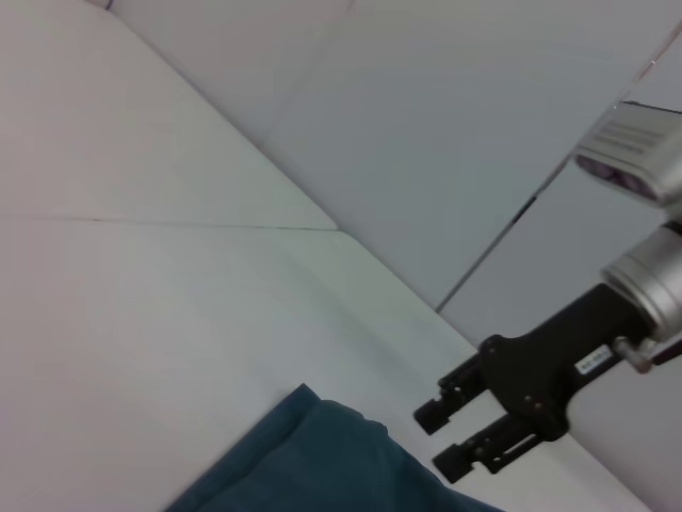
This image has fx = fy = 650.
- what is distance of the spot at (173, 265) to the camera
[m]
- ~0.54 meters.
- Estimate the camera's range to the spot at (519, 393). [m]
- ~0.40 meters.
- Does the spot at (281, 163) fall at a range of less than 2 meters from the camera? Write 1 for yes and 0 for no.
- 1
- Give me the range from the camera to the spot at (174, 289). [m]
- ~0.51 meters.
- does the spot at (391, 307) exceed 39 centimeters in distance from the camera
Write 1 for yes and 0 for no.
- 1
